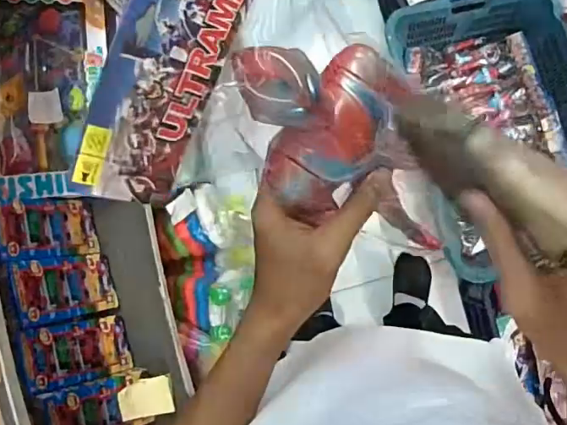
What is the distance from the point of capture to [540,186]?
20.1 centimetres

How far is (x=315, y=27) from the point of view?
1.65 m

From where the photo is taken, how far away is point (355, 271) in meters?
1.53

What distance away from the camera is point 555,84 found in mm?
1311

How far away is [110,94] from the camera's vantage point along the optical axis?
0.21 metres

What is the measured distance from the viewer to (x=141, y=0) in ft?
0.64

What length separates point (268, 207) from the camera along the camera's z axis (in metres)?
0.34
